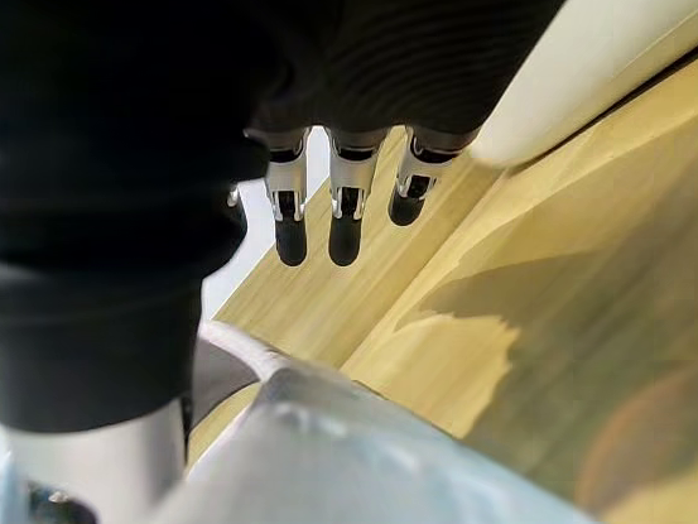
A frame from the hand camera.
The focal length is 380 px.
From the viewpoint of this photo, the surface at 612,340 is 8.5 cm away.
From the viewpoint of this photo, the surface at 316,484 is 7.1 cm away.
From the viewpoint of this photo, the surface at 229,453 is 7.3 cm away.
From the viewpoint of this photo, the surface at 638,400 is 7.1 cm away.
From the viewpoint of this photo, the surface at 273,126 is 7.9 cm away.
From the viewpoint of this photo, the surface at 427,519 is 6.9 cm away.
